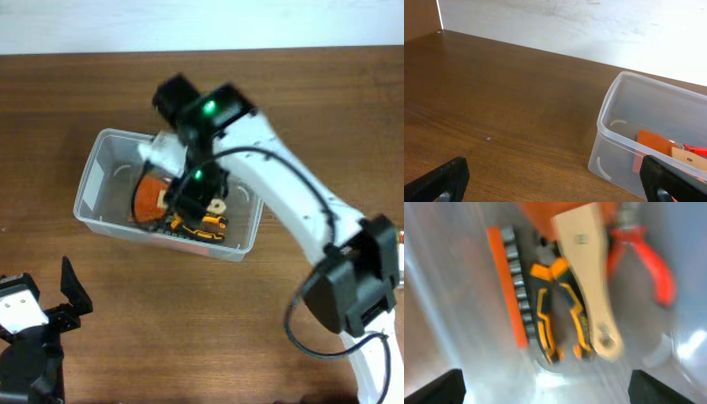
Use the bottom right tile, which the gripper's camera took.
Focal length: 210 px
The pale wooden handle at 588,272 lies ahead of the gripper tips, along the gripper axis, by 4.1 inches.
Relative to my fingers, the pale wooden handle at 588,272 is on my right.
